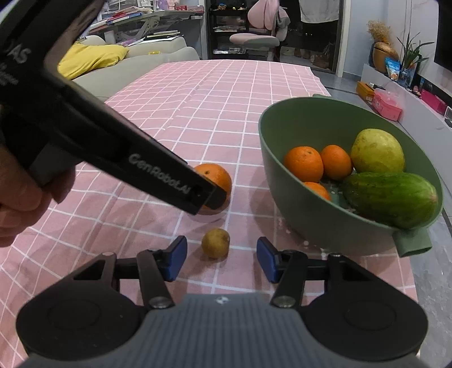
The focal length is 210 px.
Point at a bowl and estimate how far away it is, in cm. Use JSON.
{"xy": [297, 221], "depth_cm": 15.2}
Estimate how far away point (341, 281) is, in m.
0.06
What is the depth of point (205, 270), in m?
0.17
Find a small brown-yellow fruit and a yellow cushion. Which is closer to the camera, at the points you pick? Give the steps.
Small brown-yellow fruit: pixel (216, 243), depth: about 16.2 cm
Yellow cushion: pixel (93, 57), depth: about 81.3 cm
Compare the depths: 16.2 < 81.3
Closer to the camera: small brown-yellow fruit
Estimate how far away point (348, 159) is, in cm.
20.7
